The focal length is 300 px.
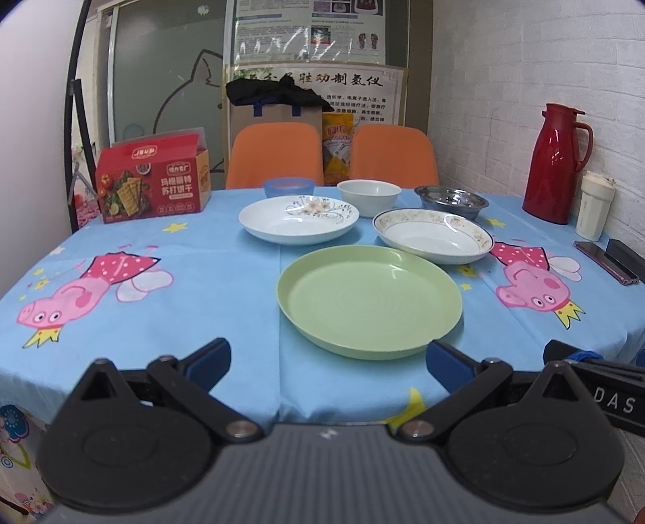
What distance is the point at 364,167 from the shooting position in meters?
1.097

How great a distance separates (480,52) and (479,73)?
0.307 feet

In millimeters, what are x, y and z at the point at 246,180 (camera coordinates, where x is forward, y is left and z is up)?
(1050, 317, 324)

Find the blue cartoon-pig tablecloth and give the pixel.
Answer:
(201,290)

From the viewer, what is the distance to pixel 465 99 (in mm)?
1043

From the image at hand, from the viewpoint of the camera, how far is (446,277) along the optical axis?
0.307 meters

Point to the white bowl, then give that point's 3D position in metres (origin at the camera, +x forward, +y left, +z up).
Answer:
(368,198), at (0.476, -0.059, 0.114)

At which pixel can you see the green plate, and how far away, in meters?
(368, 300), 0.298 meters

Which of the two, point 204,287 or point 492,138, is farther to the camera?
point 492,138

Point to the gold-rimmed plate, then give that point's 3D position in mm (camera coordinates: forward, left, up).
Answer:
(433, 236), at (443, -155, 49)

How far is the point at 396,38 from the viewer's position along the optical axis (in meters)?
1.209

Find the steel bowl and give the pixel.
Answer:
(451, 200)

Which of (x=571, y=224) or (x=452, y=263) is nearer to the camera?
(x=452, y=263)

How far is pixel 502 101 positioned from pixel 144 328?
1.160m

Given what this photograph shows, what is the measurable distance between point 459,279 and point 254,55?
151.1cm

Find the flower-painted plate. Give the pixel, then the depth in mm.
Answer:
[298, 220], 489 mm

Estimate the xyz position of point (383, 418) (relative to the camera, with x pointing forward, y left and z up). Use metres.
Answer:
(0.189, -0.036, -0.105)

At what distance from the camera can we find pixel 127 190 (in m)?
0.470

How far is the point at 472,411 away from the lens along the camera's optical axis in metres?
0.066

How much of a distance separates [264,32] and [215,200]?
1191 mm

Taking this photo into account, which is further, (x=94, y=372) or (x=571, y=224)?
(x=571, y=224)

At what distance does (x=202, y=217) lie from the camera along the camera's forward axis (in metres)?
0.510

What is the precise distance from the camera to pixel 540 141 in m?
0.558
